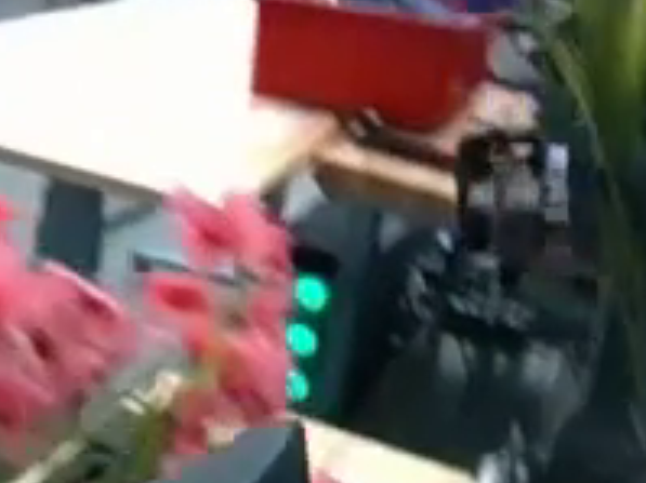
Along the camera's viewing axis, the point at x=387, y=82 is 210cm out.
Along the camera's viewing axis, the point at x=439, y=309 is 286cm out.
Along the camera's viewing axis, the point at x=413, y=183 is 187cm out.
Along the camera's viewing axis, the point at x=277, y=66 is 215cm out.
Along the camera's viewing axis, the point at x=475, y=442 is 255cm out.
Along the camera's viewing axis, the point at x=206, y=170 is 169cm out.
